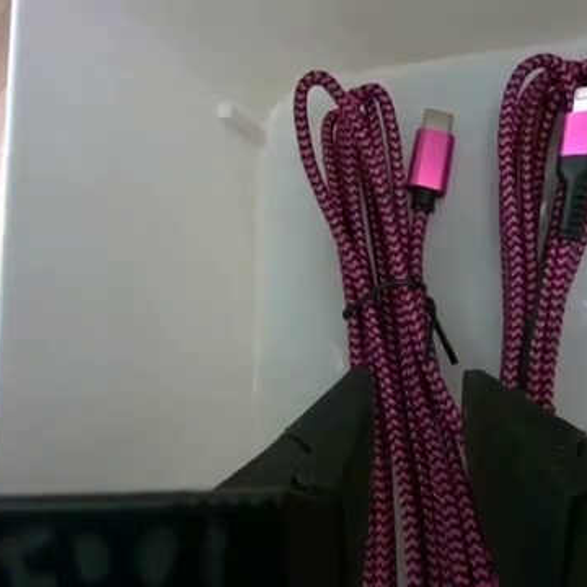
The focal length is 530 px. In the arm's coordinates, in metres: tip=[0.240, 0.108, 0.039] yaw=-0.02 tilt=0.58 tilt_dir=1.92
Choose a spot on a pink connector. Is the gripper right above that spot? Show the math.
Pink connector: at (436, 139)
Spot straight below the gripper: (431, 391)
Gap right in the picture ~ 0.003 m
Gap up in the picture ~ 0.063 m
Picture right, in the arm's axes = (cos(yaw), sin(yaw)) = (cos(-0.02), sin(-0.02)) = (1.000, -0.020)
Picture up, in the arm's axes = (-sin(yaw), cos(yaw)) = (0.020, 1.000)
Move = gap right * picture right + gap up * picture up = 0.003 * (1.000, -0.020) + 0.063 * (0.020, 1.000) = (0.004, 0.063) m
New position = tip + move = (0.240, 0.108) + (0.004, 0.063) = (0.244, 0.171) m
Length of the move = sqrt(0.004**2 + 0.063**2) = 0.063 m
Lined up (within 0.02 m)? 0.063 >= 0.02, so no
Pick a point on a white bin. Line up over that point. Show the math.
White bin: at (170, 343)
Spot straight below the gripper: (431, 391)
Gap right in the picture ~ -0.061 m
Gap up in the picture ~ 0.012 m
Picture right, in the arm's axes = (cos(yaw), sin(yaw)) = (cos(-0.02), sin(-0.02)) = (1.000, -0.020)
Picture up, in the arm's axes = (-sin(yaw), cos(yaw)) = (0.020, 1.000)
Move = gap right * picture right + gap up * picture up = -0.061 * (1.000, -0.020) + 0.012 * (0.020, 1.000) = (-0.061, 0.013) m
New position = tip + move = (0.240, 0.108) + (-0.061, 0.013) = (0.179, 0.121) m
Length of the move = sqrt((-0.061)**2 + 0.013**2) = 0.062 m
Lined up already (within 0.02 m)? 0.062 >= 0.02, so no
